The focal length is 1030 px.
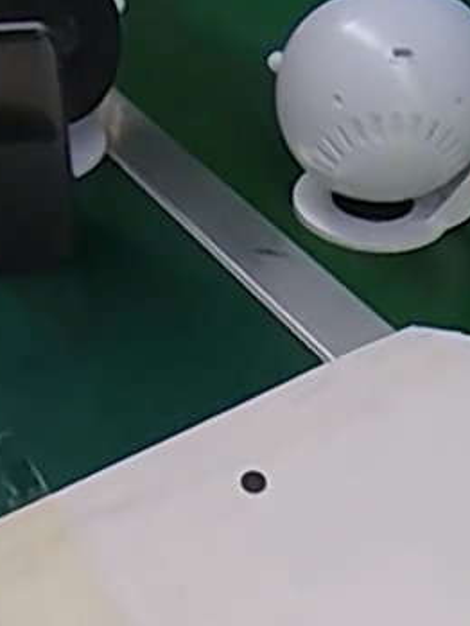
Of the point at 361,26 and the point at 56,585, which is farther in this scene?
the point at 361,26

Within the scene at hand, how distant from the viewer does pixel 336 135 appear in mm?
505

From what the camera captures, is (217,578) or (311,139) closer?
(217,578)

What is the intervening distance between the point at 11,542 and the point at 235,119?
4.511 ft

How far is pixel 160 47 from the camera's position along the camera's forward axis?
5.228 ft

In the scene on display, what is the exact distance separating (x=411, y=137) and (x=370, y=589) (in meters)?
0.222

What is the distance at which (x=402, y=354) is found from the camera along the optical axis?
19.05 inches

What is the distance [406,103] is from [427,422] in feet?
0.499

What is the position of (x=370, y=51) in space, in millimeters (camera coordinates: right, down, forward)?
(63, -122, 494)

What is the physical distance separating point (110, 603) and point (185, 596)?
2.8 centimetres

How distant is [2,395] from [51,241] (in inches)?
3.80

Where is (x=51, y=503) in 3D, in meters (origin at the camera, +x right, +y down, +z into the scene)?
(-0.075, 0.077, 0.412)

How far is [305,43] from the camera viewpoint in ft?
1.707

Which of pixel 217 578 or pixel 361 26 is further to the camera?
pixel 361 26

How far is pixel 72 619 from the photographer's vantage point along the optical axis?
1.207 feet

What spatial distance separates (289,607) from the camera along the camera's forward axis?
377 mm

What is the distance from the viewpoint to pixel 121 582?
38.1cm

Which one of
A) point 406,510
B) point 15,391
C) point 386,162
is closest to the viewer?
point 406,510

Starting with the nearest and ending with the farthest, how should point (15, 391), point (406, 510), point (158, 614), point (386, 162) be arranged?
point (158, 614)
point (406, 510)
point (15, 391)
point (386, 162)

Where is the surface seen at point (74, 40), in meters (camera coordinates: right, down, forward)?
(-0.087, -0.147, 0.560)

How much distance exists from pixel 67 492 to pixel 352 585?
120mm

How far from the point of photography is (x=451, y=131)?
1.664 ft

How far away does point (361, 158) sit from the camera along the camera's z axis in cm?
50.9
